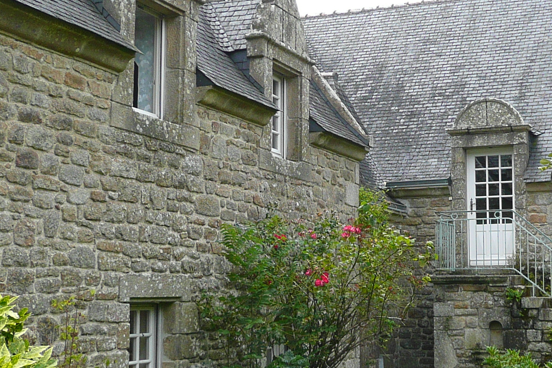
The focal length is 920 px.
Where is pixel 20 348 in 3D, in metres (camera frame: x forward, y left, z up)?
(4.37, 1.16, -0.75)

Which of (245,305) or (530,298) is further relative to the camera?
(530,298)

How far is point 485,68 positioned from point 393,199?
12.0ft

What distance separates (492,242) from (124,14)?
9809 millimetres

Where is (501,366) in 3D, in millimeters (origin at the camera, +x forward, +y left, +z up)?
(11387, -2853, -2319)

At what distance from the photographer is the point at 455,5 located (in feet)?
67.1

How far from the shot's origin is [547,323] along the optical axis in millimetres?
14184

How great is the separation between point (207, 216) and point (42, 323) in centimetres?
268

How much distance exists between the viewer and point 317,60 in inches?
826

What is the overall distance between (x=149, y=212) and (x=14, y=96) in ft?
6.57

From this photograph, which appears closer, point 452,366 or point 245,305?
point 245,305

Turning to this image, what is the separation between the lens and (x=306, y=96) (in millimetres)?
12159

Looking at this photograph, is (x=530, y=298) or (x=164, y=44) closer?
(x=164, y=44)

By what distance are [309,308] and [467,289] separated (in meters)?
5.61

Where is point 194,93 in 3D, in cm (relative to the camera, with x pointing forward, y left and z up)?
(986, 85, 96)

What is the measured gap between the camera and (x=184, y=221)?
9.69 meters

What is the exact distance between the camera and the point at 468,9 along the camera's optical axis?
20.1m

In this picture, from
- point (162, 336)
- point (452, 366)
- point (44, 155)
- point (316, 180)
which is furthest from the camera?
point (452, 366)

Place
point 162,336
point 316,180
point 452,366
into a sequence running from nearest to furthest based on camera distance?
point 162,336 < point 316,180 < point 452,366

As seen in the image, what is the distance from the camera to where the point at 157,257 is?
9.25m

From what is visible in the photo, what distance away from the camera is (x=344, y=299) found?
10.4 metres

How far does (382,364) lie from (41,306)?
9.60 metres

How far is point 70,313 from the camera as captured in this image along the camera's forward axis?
809 cm
